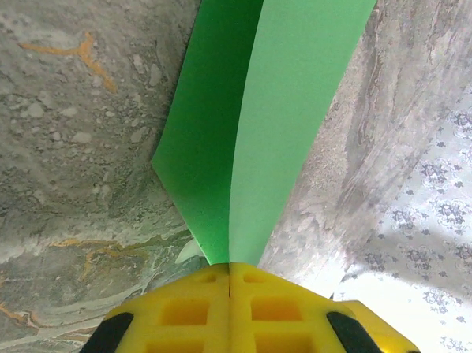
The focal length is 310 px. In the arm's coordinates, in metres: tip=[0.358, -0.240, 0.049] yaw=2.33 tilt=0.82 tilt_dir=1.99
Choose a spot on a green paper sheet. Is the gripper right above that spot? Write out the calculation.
Green paper sheet: at (262, 73)
Where the gripper would land: (159, 218)
Gap right in the image ≈ 0.028 m
Gap up in the image ≈ 0.052 m
Image right, in the arm's axes = (cos(yaw), sin(yaw)) = (cos(2.33), sin(2.33)) = (-0.688, 0.725)
Image up, in the arm's axes = (-sin(yaw), cos(yaw)) = (-0.725, -0.688)
Move = gap right × image right + gap up × image up = 0.028 × (-0.688, 0.725) + 0.052 × (-0.725, -0.688) = (-0.057, -0.015) m
Goal = tip + move = (0.358, -0.240) + (-0.057, -0.015) = (0.301, -0.255) m
Distance to move = √((-0.057)² + (-0.015)²) = 0.059 m
Lined up (within 0.02 m)? 0.059 ≥ 0.02, so no
